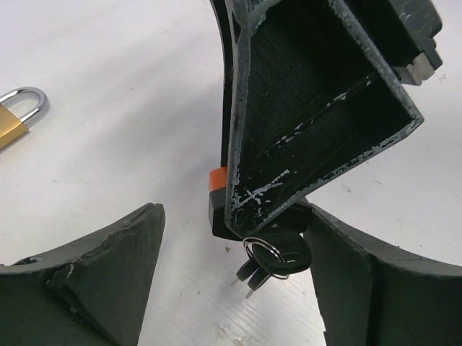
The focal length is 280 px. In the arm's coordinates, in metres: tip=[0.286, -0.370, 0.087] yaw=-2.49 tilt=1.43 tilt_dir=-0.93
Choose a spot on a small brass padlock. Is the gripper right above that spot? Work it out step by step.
Small brass padlock: at (13, 126)
Where the gripper would land: (231, 210)
Offset right in the image ~ -0.174 m
Offset up in the image ~ 0.088 m
Image right, in the arm's axes = (cos(yaw), sin(yaw)) = (cos(-2.49), sin(-2.49)) = (-0.795, -0.606)
Image up, in the arm's axes = (-sin(yaw), cos(yaw)) = (0.606, -0.795)
Move = offset right * image right + offset up * image up = -0.174 * (-0.795, -0.606) + 0.088 * (0.606, -0.795) = (0.192, 0.035) m
Target = tip + move = (0.286, -0.370) + (0.192, 0.035) = (0.478, -0.335) m
Length of the move = sqrt(0.192**2 + 0.035**2) = 0.195 m
Lined up (within 0.02 m)? 0.195 >= 0.02, so no
